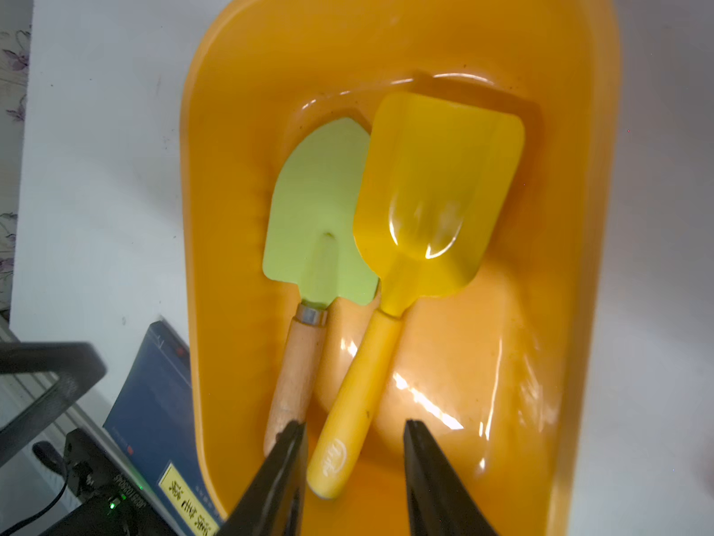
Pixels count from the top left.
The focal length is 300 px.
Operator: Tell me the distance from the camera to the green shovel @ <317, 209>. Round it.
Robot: 0.17 metres
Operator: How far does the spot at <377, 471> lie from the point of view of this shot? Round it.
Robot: 0.18 metres
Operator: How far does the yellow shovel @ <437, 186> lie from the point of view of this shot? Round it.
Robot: 0.14 metres
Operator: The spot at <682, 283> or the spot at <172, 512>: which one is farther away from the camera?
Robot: the spot at <172, 512>
